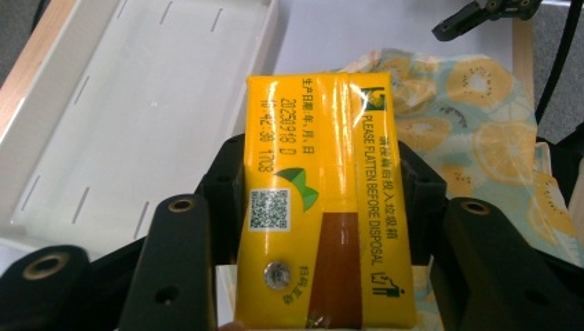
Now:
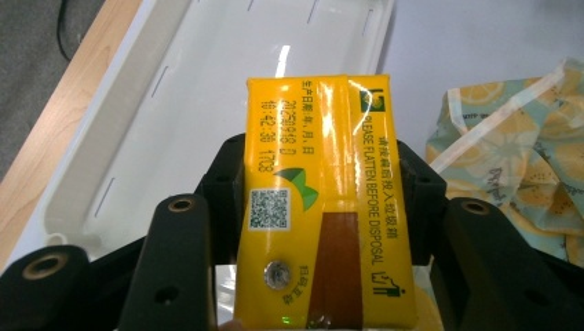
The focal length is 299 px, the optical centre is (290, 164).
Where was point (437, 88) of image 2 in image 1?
hidden
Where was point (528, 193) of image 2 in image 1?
hidden
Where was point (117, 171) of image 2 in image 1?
[43, 170]
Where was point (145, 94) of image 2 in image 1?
[69, 102]
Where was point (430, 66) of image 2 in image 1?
[315, 63]
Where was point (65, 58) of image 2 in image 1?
hidden
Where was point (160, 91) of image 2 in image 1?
[82, 99]
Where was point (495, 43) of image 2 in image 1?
[372, 39]
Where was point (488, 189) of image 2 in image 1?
hidden
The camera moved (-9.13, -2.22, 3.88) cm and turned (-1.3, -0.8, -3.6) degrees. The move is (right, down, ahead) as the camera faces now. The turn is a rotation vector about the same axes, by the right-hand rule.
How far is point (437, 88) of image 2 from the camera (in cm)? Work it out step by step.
Same point in image 1: hidden, so can't triangulate
Depth by eye ≈ 26.6 cm
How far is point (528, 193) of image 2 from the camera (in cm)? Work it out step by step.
Same point in image 1: hidden, so can't triangulate
Depth by eye ≈ 22.0 cm
